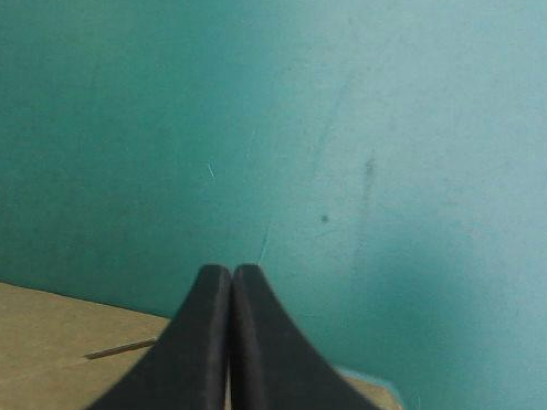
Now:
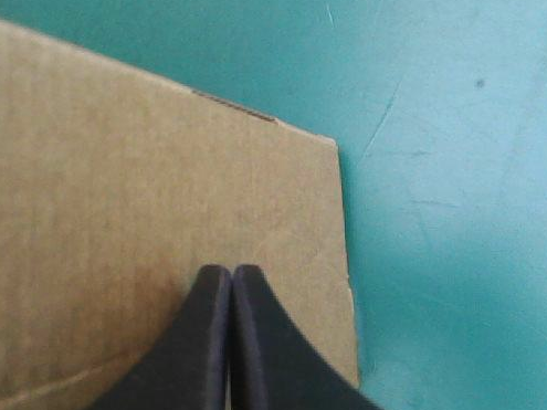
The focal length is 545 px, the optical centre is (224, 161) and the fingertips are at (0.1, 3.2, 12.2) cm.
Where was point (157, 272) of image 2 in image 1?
out of view
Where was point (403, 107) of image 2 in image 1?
[275, 241]
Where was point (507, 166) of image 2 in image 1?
[352, 280]
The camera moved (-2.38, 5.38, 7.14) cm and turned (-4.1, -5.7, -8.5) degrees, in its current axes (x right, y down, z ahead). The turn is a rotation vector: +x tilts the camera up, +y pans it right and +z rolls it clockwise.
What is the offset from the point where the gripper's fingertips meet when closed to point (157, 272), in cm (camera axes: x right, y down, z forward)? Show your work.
In image 1: out of view, so can't triangulate
Estimated depth ≈ 11.7 cm
Right of the camera = (x − centre x) × depth ÷ focal length = (157 − 224) × 11.7 ÷ 545 = -1.4 cm
Down from the camera = (y − centre y) × depth ÷ focal length = (272 − 161) × 11.7 ÷ 545 = 2.4 cm
Offset = (right, down, depth) − fingertips = (-1.4, 2.4, 11.7) − (0.1, 3.2, 12.2) = (-1.5, -0.8, -0.5) cm
Between the fingers? yes
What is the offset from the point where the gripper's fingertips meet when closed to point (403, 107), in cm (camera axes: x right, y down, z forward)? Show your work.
In image 1: (275, 241)
Lens distortion: small
Corrected for the turn = (275, 241) rotated by (4.1, 5.7, 8.5) degrees = (320, 213)
Shift in y = 213 − 107 = 106 px
Pixels from centre = 213 − 161 = 52 px
Depth = (focal length × move down − pixels from centre × move ahead) ÷ shift = (545 × 5.38 − 52 × 7.14) ÷ 106 = (2932.1 − 371.28) ÷ 106 = 2560.82 ÷ 106 = 24.2 cm
Right of the camera = (x − centre x) × depth ÷ focal length = (403 − 224) × 24.2 ÷ 545 = 7.9 cm
Down from the camera = (y − centre y) × depth ÷ focal length = (107 − 161) × 24.2 ÷ 545 = -2.4 cm
Offset = (right, down, depth) − fingertips = (7.9, -2.4, 24.2) − (0.1, 3.2, 12.2) = (7.8, -5.6, 12.0) cm
Between the fingers? no
